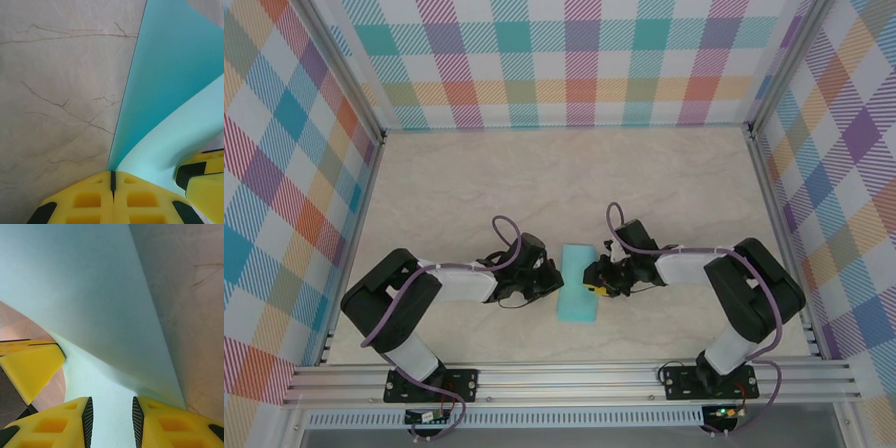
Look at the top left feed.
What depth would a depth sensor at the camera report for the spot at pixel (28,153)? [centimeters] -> about 6.3 cm
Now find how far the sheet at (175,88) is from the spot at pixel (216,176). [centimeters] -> about 5.9 cm
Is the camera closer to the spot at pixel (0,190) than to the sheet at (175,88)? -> yes
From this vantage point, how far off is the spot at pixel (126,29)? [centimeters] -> about 7.6 cm
